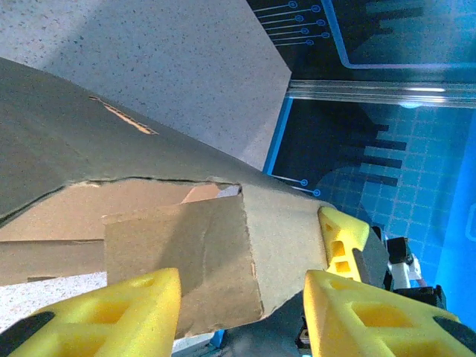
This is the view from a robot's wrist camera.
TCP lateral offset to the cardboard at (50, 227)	22.4 centimetres to the left
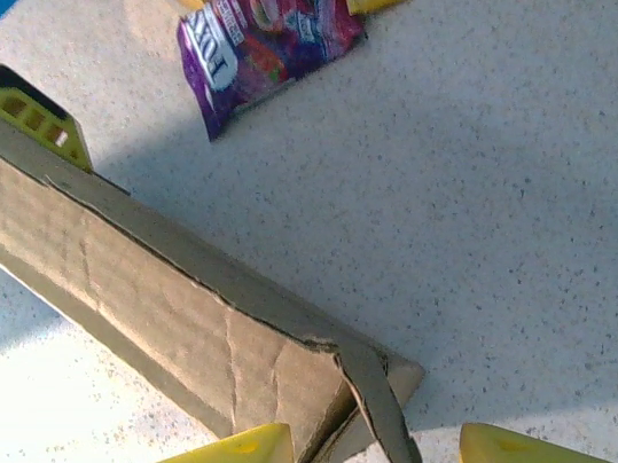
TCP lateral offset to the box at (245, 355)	4.3 centimetres to the left
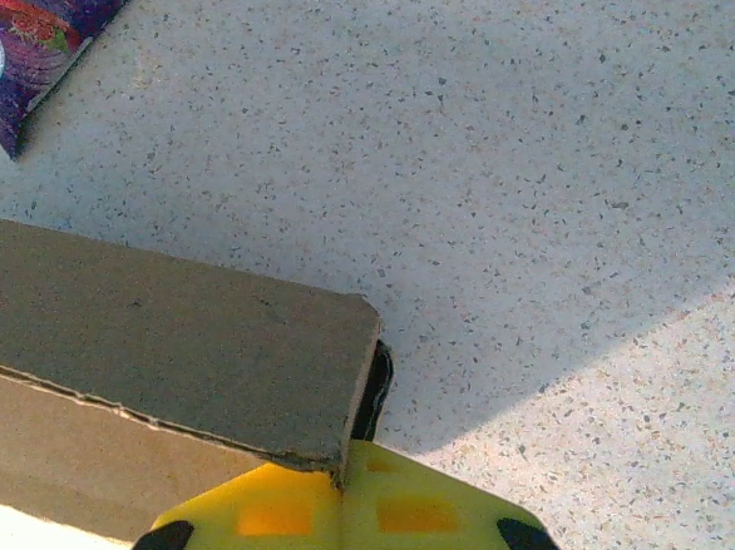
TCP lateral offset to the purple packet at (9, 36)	18.8 centimetres to the left
